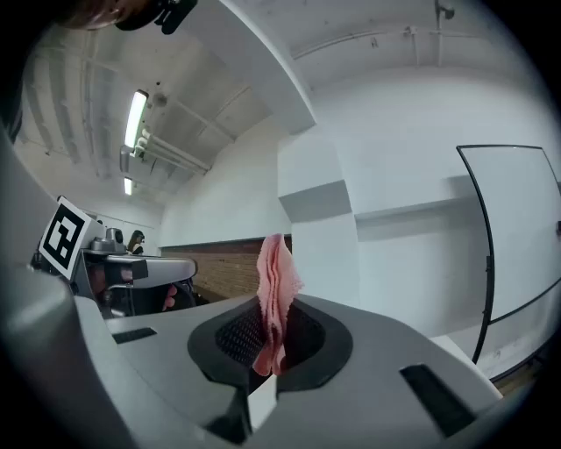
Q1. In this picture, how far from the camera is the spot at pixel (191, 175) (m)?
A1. 2.693 m

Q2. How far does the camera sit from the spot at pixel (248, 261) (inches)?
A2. 52.3 in

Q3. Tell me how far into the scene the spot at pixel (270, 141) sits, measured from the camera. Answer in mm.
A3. 1348 mm

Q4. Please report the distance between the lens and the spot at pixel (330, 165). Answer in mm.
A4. 677 mm

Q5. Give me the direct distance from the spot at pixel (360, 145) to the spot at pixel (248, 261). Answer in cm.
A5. 142.7 cm

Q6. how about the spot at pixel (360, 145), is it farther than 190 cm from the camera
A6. no

